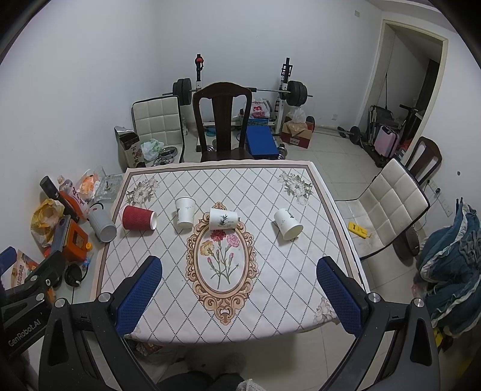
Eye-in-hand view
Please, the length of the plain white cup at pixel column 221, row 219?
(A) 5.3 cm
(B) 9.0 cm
(B) 9.0 cm
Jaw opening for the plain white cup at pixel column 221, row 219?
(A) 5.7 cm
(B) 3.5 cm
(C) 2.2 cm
(A) 5.7 cm
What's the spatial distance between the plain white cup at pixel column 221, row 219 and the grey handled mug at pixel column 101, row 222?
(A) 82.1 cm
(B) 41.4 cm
(B) 41.4 cm
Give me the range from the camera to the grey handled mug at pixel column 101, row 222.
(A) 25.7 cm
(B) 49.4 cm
(B) 49.4 cm
